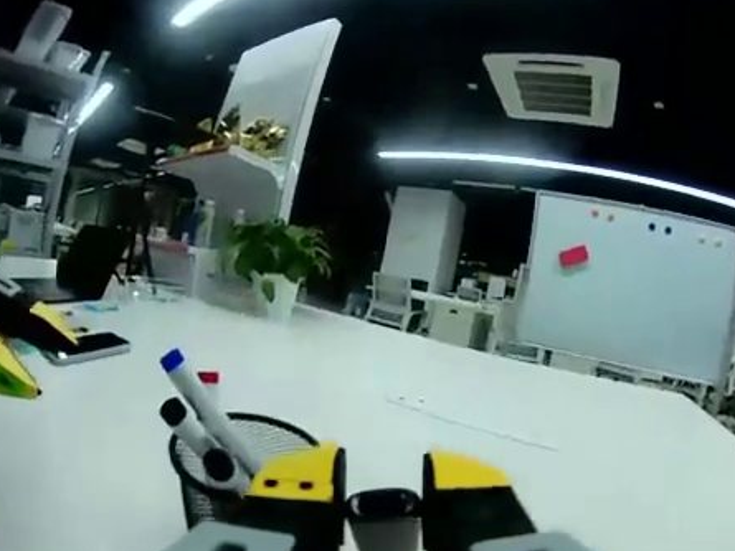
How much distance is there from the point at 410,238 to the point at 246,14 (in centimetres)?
457.7

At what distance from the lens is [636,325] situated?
3.124 ft

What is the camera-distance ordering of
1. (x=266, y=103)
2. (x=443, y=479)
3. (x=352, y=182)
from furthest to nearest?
(x=352, y=182)
(x=266, y=103)
(x=443, y=479)

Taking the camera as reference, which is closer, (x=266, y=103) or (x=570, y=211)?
(x=570, y=211)

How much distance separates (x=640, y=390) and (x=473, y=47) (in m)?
2.472

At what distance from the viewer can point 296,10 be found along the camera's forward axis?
206.2 centimetres

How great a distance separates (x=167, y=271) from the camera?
1159 millimetres

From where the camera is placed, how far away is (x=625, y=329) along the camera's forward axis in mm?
977

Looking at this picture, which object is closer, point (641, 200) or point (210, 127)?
point (210, 127)

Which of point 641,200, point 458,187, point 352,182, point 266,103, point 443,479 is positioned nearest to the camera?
point 443,479

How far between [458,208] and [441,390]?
581.4 centimetres

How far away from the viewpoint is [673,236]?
889mm

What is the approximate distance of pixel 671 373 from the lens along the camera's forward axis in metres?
0.848

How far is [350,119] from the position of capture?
384.7 centimetres

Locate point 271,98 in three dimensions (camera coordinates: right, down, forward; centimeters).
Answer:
(-46.6, -84.6, 146.6)

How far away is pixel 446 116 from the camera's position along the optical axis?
333.9 centimetres

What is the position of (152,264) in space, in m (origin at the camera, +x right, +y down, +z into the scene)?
(-0.876, -0.048, 1.225)

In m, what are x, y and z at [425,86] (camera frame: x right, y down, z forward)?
(0.511, -1.755, 2.854)

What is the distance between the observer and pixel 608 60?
1.461 meters

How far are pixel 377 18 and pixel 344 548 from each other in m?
2.793

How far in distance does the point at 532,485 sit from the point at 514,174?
17.307 feet

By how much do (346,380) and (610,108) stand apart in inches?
107.99

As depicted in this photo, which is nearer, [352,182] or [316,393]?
[316,393]
